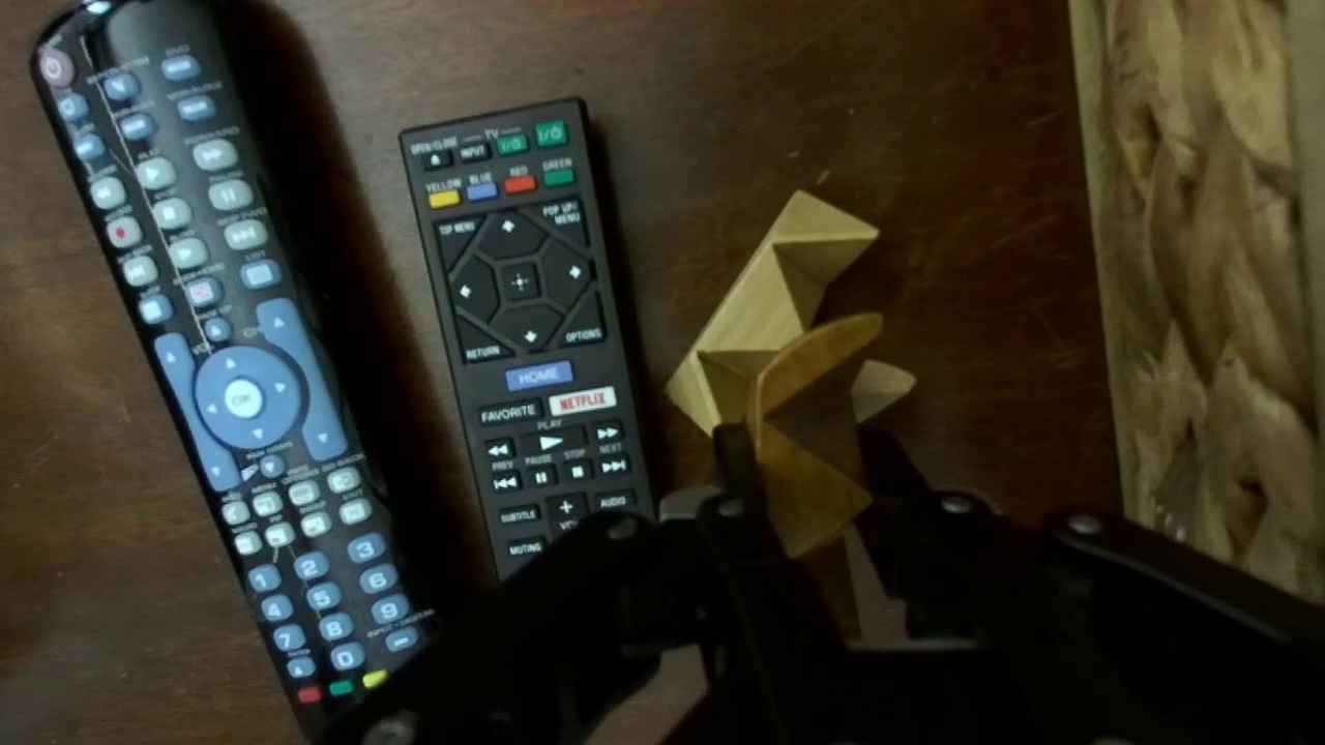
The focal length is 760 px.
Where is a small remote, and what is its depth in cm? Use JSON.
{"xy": [508, 205], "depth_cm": 18.0}
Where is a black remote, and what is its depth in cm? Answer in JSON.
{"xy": [130, 60], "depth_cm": 17.1}
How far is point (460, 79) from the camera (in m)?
0.194
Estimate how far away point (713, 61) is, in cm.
19.0
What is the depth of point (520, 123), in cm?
17.7
